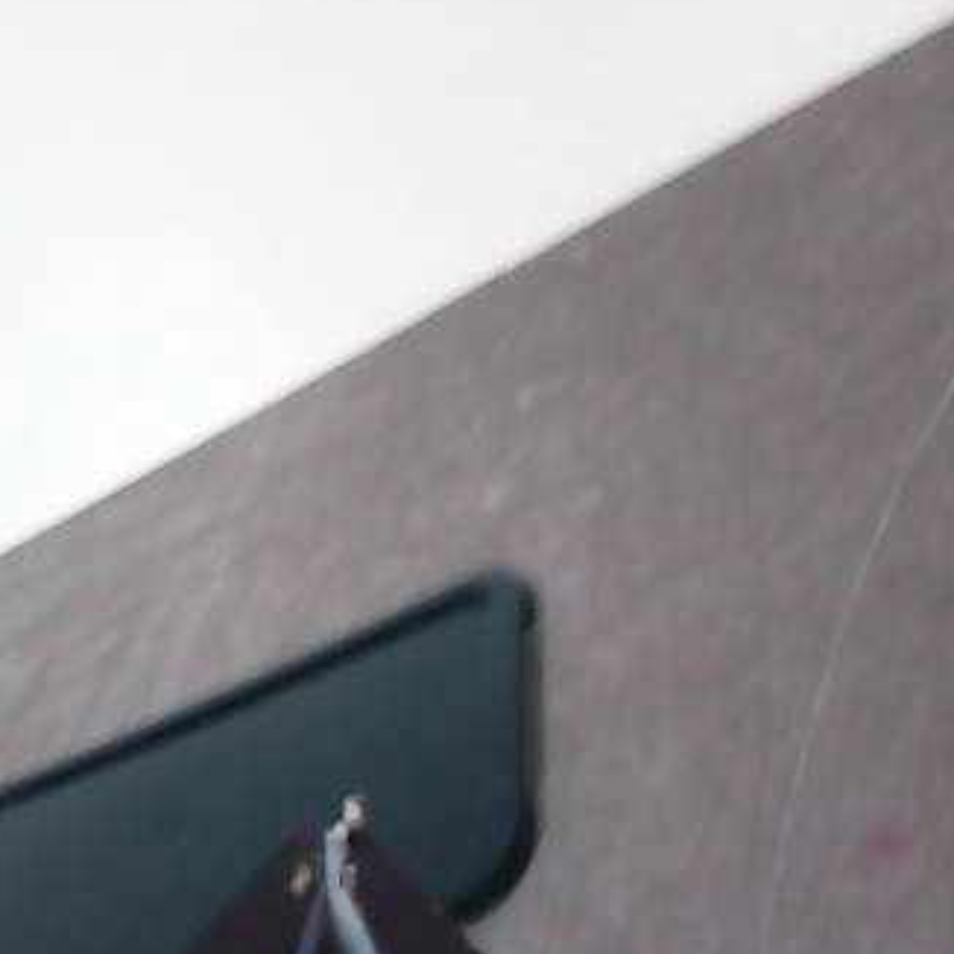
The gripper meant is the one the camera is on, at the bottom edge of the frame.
Report the depth value at the black tray near (247,817).
[A] 247 millimeters
[B] 431 millimeters
[C] 142 millimeters
B
Say whether the black tray near (247,817) is left of the gripper.
[A] Yes
[B] No
A
